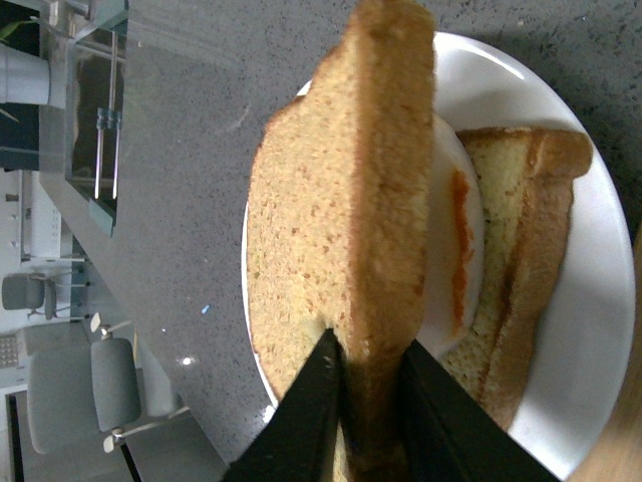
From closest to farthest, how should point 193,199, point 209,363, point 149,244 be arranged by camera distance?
point 209,363, point 193,199, point 149,244

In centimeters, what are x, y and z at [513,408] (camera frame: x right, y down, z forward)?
(6.2, 5.3, 12.8)

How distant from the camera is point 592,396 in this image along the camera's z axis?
0.112 m

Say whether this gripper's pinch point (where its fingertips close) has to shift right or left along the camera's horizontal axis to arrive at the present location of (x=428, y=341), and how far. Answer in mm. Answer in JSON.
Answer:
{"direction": "right", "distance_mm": 25}

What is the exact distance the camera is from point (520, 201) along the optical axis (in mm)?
112

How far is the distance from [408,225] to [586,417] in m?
0.087

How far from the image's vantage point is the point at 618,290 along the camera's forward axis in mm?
106

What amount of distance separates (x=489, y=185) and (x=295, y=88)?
187mm

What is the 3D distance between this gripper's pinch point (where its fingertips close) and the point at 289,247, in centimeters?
3.7

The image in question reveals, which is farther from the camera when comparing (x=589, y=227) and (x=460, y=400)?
(x=589, y=227)

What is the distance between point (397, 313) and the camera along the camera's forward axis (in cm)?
7.9

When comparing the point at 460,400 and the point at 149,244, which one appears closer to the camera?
the point at 460,400

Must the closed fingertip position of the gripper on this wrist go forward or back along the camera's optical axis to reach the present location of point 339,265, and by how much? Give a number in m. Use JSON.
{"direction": "back", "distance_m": 0.017}

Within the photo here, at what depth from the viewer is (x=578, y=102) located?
135 mm

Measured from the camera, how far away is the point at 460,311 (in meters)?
0.123

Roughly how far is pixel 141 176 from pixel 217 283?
29.0cm

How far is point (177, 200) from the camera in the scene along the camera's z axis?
0.459 metres

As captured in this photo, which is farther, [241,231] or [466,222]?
[241,231]

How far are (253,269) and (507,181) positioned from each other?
0.109 meters

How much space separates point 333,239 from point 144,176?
54.6cm

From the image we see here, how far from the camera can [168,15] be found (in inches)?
18.87

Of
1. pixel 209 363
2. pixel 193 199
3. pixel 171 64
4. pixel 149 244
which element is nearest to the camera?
pixel 209 363

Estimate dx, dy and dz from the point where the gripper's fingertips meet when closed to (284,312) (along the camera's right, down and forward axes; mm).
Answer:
(-20, 0, 32)

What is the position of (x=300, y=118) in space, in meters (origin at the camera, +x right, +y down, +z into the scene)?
(-0.006, -0.037, 0.116)

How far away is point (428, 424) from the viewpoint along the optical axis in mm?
72

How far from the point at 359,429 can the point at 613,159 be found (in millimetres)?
118

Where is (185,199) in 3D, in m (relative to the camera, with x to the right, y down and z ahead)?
(-0.150, -0.051, 0.438)
